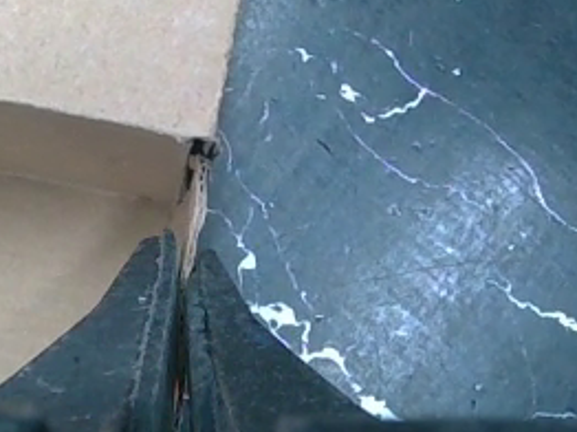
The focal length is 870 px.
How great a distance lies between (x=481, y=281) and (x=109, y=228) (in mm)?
82

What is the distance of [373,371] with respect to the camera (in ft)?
0.629

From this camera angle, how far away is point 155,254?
136 mm

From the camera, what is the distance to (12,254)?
17.4 cm

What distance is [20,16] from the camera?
0.124 m

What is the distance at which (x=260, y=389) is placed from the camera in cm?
8.6

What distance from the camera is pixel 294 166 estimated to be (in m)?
0.193

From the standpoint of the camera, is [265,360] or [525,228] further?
[525,228]

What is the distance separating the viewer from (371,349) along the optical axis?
0.630 ft

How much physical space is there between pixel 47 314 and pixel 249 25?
3.08 inches

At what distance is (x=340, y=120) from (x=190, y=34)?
7.3cm

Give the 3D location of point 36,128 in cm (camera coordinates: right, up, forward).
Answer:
(-4.1, 1.4, 13.7)

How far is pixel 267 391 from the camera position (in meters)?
0.086

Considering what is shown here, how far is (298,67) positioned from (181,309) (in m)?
0.084

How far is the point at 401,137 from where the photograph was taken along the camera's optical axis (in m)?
0.198

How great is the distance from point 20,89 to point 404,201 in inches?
3.88

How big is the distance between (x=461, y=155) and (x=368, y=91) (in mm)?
25

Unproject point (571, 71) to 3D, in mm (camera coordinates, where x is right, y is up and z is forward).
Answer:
(65, 34, 205)

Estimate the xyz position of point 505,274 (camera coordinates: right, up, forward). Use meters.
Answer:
(0.047, -0.013, 0.198)
